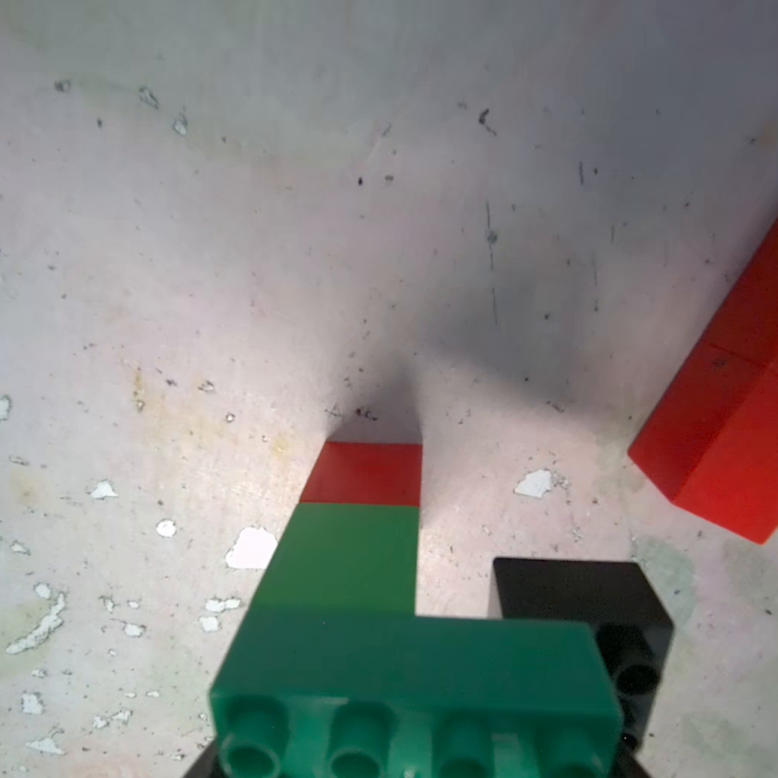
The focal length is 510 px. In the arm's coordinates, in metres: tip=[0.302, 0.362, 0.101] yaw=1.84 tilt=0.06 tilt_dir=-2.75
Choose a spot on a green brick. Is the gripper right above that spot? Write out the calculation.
Green brick: at (410, 726)
Spot straight below the gripper: (403, 752)
Gap right in the image ~ 0.001 m
Gap up in the image ~ 0.025 m
Image right, in the arm's axes = (cos(yaw), sin(yaw)) = (cos(1.84), sin(1.84)) = (-0.266, 0.964)
Image up, in the arm's axes = (-sin(yaw), cos(yaw)) = (-0.964, -0.266)
Move = gap right * image right + gap up * image up = 0.001 * (-0.266, 0.964) + 0.025 * (-0.964, -0.266) = (-0.024, -0.006) m
Target = tip + move = (0.302, 0.362) + (-0.024, -0.006) = (0.278, 0.356) m
Length of the move = sqrt((-0.024)**2 + (-0.006)**2) = 0.025 m
Lined up (within 0.02 m)? 0.025 >= 0.02, so no
